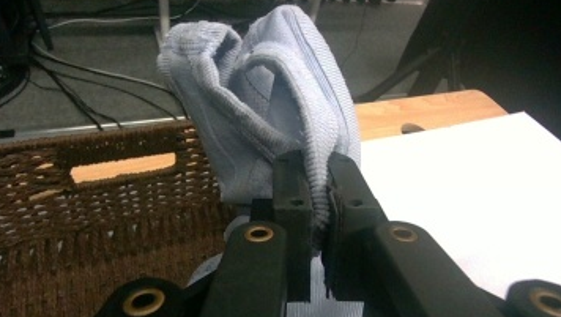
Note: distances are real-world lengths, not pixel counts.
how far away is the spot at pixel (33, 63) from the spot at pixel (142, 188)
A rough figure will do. 143 centimetres
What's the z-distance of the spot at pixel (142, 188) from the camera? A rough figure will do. 30 centimetres
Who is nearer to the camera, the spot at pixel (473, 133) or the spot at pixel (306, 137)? the spot at pixel (306, 137)
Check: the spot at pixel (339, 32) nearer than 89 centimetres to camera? nope
